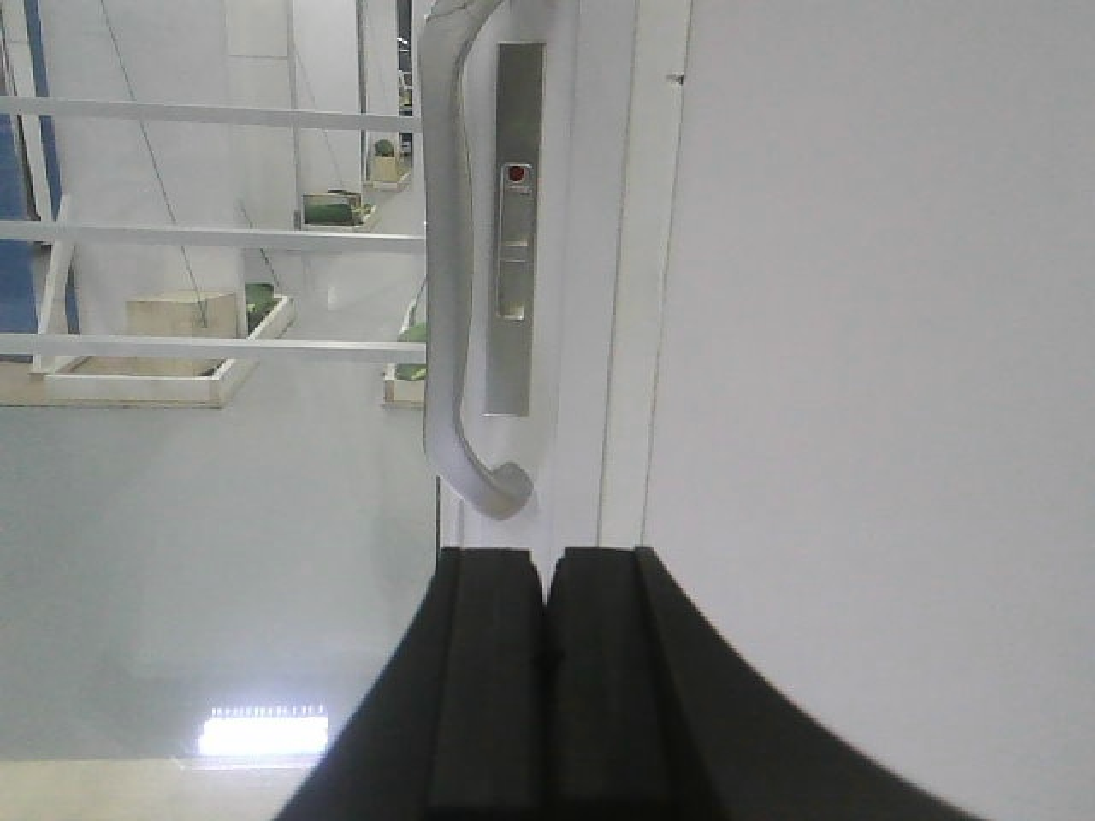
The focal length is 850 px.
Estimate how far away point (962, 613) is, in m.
0.595
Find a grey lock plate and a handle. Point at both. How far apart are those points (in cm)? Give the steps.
Grey lock plate: at (514, 223), depth ≈ 49.8 cm
Handle: at (449, 259), depth ≈ 43.9 cm
Gap in the image plane ≈ 4.3 cm
Depth gap = 49.8 - 43.9 = 5.9 cm
Distance = √(gap in the image plane² + depth gap²) = √(4.3² + 5.9²) = 7.3 cm
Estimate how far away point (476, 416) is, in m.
0.541
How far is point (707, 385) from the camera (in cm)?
53.1
